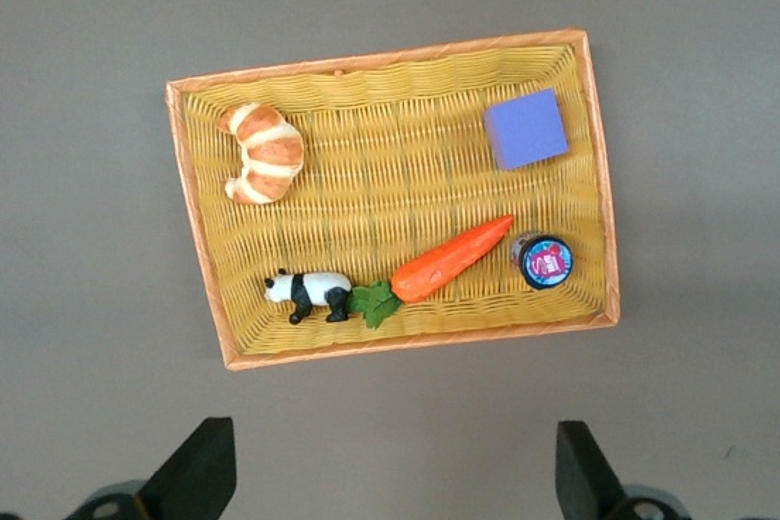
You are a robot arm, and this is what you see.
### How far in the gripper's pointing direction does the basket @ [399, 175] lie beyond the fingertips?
422 mm

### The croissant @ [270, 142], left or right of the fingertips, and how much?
left 143 mm

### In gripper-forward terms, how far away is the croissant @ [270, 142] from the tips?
371 mm

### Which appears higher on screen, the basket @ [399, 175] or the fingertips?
the basket @ [399, 175]

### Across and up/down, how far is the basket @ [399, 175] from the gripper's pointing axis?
left 23 mm, up 100 mm

